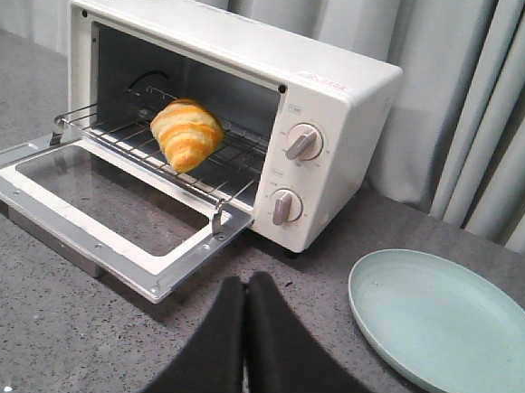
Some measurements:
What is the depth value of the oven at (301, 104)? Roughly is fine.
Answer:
41 centimeters
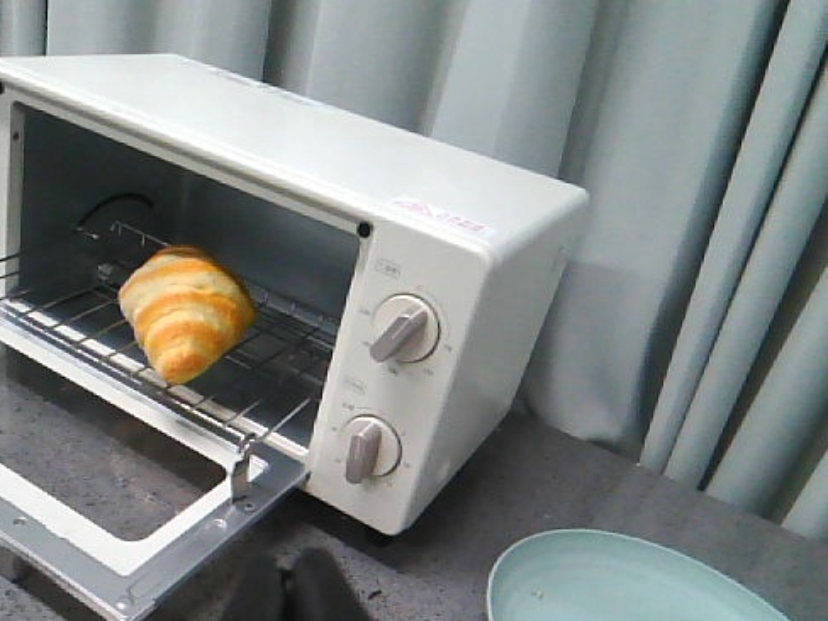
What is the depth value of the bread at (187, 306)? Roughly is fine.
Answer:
50 centimeters
